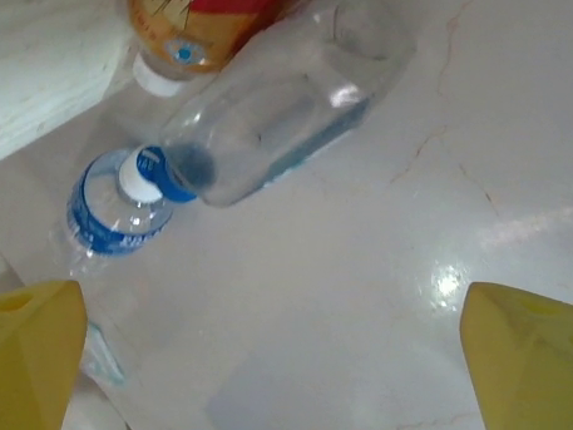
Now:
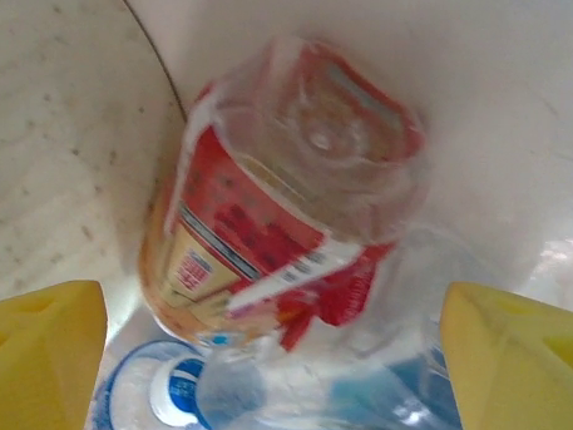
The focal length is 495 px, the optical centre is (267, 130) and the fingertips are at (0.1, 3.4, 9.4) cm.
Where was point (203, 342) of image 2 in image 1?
[171, 58]
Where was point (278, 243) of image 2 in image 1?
out of view
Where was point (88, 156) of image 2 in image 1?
out of view
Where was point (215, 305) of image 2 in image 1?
out of view
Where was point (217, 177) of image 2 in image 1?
out of view
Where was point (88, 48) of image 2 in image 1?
out of view
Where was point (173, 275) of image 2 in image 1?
out of view
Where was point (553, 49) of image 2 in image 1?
out of view
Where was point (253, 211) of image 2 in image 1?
out of view
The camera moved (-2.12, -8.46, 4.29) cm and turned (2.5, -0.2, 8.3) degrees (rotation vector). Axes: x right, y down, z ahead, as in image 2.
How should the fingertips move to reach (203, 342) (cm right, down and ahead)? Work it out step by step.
Match in image 1: (171, 58)
Lens distortion: small
Without the rotation = (171, 58) rotated by (-2.5, 0.2, -8.3) degrees = (165, 94)
Disparity in y = 94 - 342 = -248 px
Pixels from centre = 94 - 130 = -36 px
Depth = (focal length * move down - pixels from centre * move ahead) / disparity = (495 * (-8.46) - (-36) * 4.29) / (-248) = (-4187.7 - (-154.44)) / (-248) = -4033.26 / (-248) = 16.3 cm
Right of the camera = (x - centre x) * depth / focal length = (203 - 267) * 16.3 / 495 = -2.1 cm
Down from the camera = (y - centre y) * depth / focal length = (342 - 130) * 16.3 / 495 = 7.0 cm
From the fingertips = (right, down, depth) - fingertips = (-2.1, 7.0, 16.3) - (0.1, 3.4, 9.4) = (-2.2, 3.6, 6.9) cm
Between the fingers? no
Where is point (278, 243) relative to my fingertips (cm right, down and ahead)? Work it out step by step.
Match in image 1: out of view, so can't triangulate
Depth: about 10.8 cm
Right of the camera = (x - centre x) * depth / focal length = (278 - 267) * 10.8 / 495 = 0.2 cm
Down from the camera = (y - centre y) * depth / focal length = (243 - 130) * 10.8 / 495 = 2.5 cm
From the fingertips = (right, down, depth) - fingertips = (0.2, 2.5, 10.8) - (0.1, 3.4, 9.4) = (0.1, -0.9, 1.4) cm
Between the fingers? no
